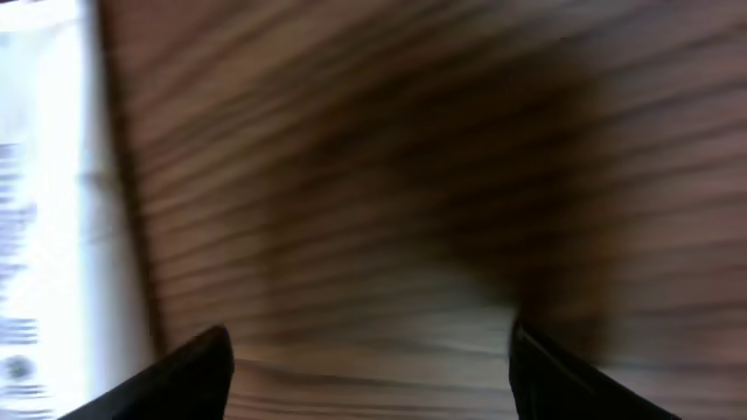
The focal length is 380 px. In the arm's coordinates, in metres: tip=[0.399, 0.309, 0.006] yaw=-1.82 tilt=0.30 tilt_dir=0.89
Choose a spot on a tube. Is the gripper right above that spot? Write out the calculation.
Tube: at (47, 210)
Spot straight below the gripper: (384, 314)
Gap right in the image ~ -0.109 m
Gap up in the image ~ 0.025 m
Image right, in the arm's axes = (cos(yaw), sin(yaw)) = (cos(-1.82), sin(-1.82)) = (-0.247, -0.969)
Image up, in the arm's axes = (-sin(yaw), cos(yaw)) = (0.969, -0.247)
Move = gap right * image right + gap up * image up = -0.109 * (-0.247, -0.969) + 0.025 * (0.969, -0.247) = (0.051, 0.099) m
Goal = tip + move = (0.399, 0.309) + (0.051, 0.099) = (0.450, 0.408) m
Distance to move = sqrt(0.051**2 + 0.099**2) = 0.111 m
Lined up (within 0.02 m)? 0.111 >= 0.02, so no
